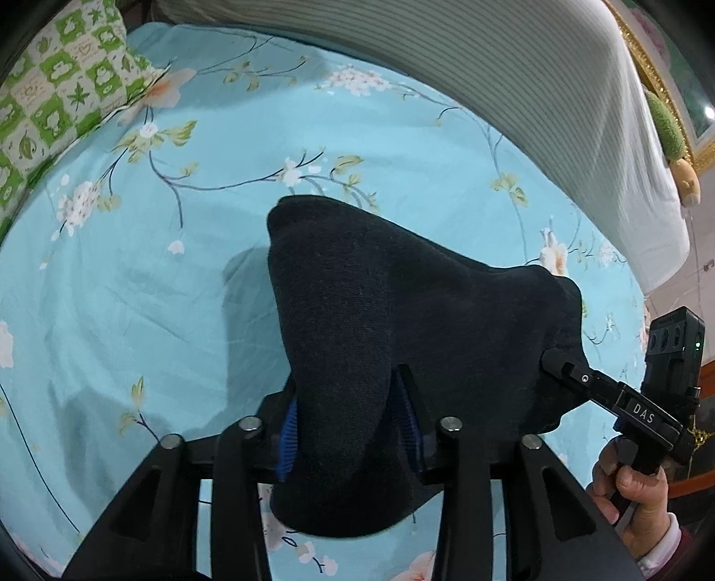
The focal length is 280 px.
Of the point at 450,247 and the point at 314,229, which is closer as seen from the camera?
the point at 314,229

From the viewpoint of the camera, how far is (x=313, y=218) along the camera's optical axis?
0.124m

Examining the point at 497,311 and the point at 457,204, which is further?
the point at 457,204

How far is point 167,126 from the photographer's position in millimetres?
171

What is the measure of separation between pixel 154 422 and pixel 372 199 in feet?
0.782

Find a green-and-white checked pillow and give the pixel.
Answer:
(54, 98)

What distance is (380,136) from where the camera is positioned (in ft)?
0.812

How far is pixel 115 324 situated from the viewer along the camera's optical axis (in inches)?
5.06

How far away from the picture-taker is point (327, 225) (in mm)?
121

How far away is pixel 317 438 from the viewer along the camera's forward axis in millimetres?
99

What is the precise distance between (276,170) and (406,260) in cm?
14.3

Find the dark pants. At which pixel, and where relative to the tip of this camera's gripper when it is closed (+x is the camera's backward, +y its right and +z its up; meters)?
(402, 322), offset (-0.004, 0.025, 0.024)

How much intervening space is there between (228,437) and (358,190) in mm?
215

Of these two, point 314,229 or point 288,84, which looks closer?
point 314,229

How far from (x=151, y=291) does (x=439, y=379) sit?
0.183 metres

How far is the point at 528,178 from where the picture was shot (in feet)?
1.050

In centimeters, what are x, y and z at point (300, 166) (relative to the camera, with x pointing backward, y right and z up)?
(-21.4, -4.4, 11.5)

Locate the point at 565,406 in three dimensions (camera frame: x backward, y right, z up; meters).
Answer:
(-0.152, 0.162, -0.081)

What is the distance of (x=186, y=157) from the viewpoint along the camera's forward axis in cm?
17.6
